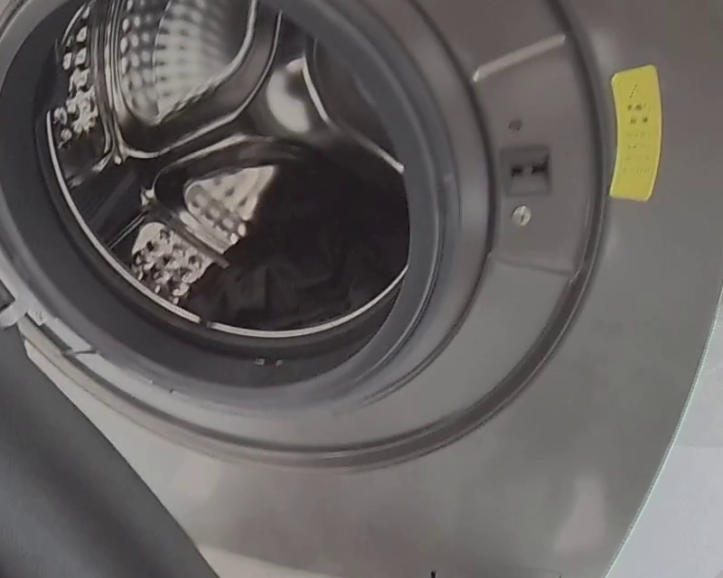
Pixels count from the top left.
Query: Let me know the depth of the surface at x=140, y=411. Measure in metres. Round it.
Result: 0.39 metres from the camera.
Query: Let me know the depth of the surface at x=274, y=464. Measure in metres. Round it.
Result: 0.39 metres from the camera.
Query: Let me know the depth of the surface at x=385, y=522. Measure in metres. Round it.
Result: 0.40 metres from the camera.
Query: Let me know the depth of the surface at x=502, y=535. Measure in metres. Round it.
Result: 0.37 metres from the camera.
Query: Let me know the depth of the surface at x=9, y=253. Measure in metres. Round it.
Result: 0.31 metres from the camera.
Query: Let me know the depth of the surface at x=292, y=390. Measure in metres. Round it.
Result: 0.34 metres from the camera.
